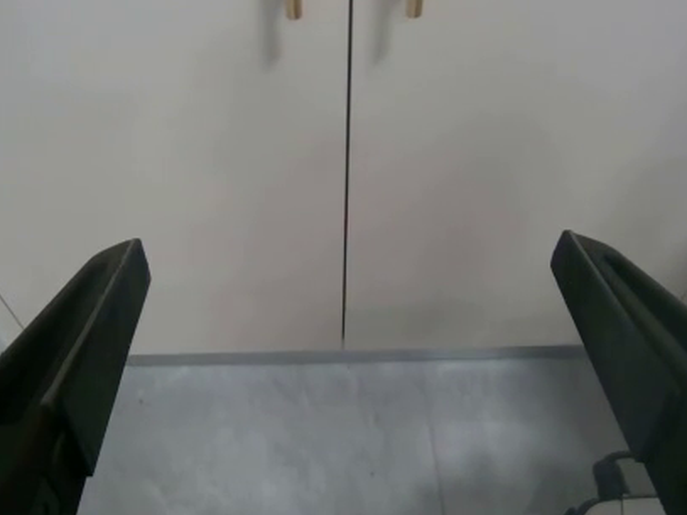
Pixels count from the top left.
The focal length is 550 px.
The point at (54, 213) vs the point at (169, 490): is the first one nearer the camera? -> Yes
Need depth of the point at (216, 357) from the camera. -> Depth: 0.898 metres.
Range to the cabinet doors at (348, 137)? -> The depth is 0.516 metres.
